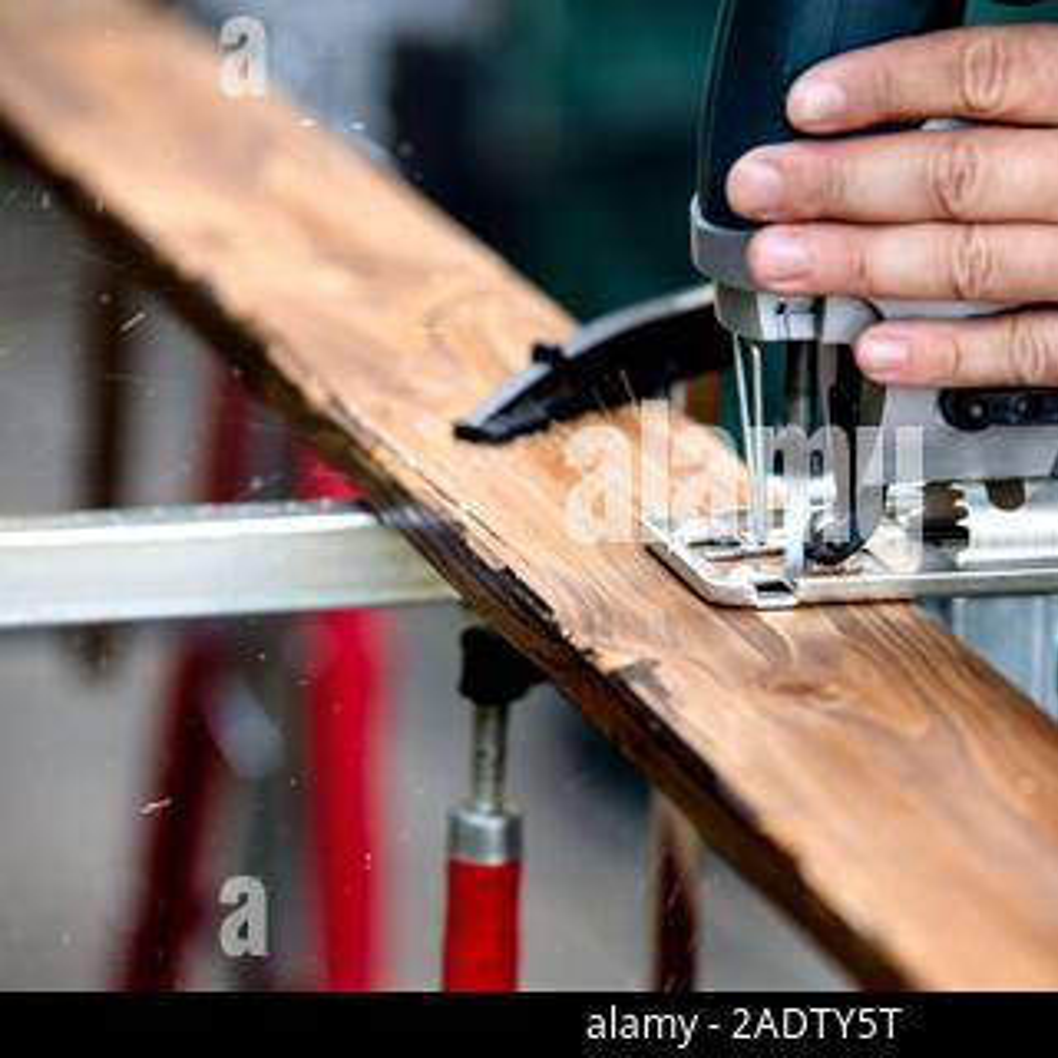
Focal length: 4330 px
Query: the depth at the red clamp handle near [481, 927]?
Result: roughly 1.212 m
